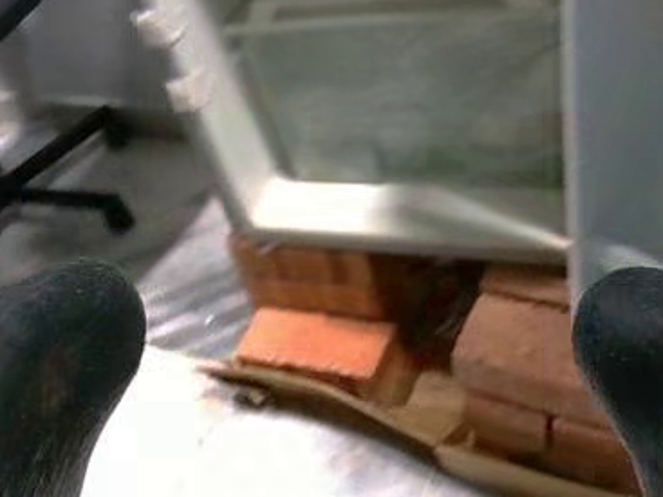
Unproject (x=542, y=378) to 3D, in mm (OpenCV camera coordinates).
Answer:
(215, 133, 758)

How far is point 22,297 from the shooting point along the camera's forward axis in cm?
8.1

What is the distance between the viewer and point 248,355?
3.377 ft

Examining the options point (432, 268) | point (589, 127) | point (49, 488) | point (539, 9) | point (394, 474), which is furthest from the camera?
point (432, 268)

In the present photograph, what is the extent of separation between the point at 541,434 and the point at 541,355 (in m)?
0.102

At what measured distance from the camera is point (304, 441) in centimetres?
99.2

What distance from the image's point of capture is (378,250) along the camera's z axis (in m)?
0.893

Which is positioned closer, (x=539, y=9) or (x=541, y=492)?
(x=539, y=9)

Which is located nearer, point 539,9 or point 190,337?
point 539,9

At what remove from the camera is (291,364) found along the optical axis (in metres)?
1.000

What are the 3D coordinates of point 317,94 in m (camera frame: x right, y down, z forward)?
(-0.017, -0.179, 0.866)

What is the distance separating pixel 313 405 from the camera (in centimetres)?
102.3

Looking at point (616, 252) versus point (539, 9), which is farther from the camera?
point (539, 9)

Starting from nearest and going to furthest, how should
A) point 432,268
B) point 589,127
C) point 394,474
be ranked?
point 589,127
point 394,474
point 432,268

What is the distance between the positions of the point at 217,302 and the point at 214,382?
0.153m

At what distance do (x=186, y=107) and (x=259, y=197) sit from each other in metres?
0.168

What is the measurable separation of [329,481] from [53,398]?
2.990 feet

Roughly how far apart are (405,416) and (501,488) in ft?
0.523

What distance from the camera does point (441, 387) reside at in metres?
0.991

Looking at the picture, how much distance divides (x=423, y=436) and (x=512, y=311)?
0.192 m

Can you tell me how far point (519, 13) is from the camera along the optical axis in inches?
27.38

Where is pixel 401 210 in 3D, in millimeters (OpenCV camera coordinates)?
(84, -46, 896)

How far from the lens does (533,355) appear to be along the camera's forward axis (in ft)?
2.548
